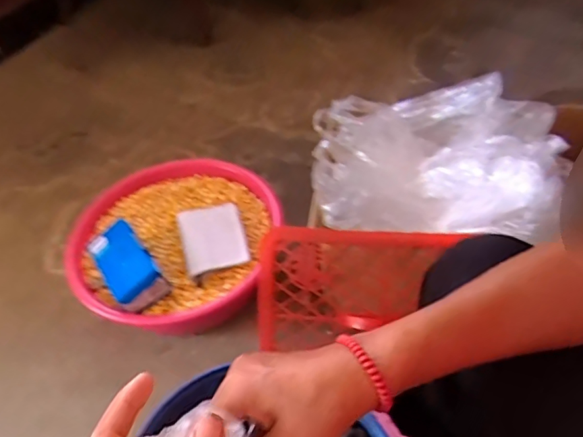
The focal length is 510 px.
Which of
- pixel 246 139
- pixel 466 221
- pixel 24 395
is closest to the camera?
pixel 466 221

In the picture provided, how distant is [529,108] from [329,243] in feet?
1.318

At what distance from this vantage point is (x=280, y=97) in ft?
4.389

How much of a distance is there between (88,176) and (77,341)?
455mm

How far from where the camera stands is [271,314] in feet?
2.538

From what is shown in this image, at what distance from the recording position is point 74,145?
1248mm

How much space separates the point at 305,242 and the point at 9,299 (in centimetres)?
63.7

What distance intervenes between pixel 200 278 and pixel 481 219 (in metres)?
0.435

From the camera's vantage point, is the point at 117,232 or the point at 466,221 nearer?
the point at 466,221

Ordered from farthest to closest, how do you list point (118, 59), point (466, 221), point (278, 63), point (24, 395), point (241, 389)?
point (118, 59) > point (278, 63) > point (24, 395) > point (466, 221) > point (241, 389)

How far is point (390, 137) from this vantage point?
33.70 inches

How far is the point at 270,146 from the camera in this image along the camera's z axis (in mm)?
1200

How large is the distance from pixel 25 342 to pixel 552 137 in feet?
3.020

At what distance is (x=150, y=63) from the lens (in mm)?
1504

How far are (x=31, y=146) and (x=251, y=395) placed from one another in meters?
1.224

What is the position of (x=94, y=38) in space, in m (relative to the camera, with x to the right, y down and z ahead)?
(-0.629, -0.575, 1.622)

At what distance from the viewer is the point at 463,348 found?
12.53 inches

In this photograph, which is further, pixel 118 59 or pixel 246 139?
pixel 118 59

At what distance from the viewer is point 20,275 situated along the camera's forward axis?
1.015 meters

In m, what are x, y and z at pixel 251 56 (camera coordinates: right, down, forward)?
(-0.106, -0.427, 1.347)

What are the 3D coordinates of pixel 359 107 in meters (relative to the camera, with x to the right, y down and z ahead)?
(0.114, -0.187, 0.860)

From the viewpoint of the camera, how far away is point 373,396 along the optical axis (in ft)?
0.953

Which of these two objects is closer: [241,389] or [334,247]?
[241,389]
